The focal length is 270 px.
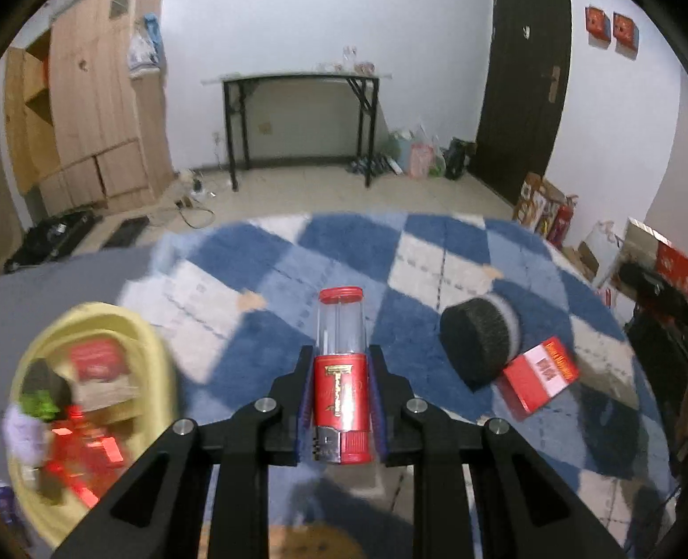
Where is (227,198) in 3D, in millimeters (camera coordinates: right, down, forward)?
(-680, -478, 1458)

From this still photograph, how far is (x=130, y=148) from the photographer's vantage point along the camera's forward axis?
3.727ft

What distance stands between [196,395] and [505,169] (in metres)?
2.198

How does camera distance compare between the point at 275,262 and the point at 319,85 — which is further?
the point at 319,85

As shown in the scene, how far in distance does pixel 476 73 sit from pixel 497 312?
7.652 feet

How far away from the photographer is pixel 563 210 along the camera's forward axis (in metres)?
1.090

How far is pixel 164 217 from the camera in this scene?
1.282 meters

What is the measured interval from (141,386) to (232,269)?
170 millimetres

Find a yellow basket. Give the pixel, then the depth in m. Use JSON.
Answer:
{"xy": [133, 329], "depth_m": 0.201}

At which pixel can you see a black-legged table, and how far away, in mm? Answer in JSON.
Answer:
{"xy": [296, 77], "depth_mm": 1179}

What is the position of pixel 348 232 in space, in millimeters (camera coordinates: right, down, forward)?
(7, -62, 359)

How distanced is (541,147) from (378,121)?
1178 millimetres

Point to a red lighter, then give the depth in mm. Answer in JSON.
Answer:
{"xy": [341, 392], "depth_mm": 99}

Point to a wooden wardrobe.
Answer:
(92, 104)

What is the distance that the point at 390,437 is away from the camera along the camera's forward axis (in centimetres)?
6.6

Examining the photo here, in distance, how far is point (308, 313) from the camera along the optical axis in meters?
0.267

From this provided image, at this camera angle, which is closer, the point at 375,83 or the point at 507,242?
the point at 507,242

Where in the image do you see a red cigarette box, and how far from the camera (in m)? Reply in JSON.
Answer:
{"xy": [538, 378], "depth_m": 0.197}

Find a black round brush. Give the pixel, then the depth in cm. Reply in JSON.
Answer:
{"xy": [479, 343], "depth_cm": 19.3}

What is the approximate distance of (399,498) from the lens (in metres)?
0.153

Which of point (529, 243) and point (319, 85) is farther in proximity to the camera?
point (319, 85)

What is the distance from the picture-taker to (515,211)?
126.9cm

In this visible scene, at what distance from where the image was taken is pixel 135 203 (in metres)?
1.379
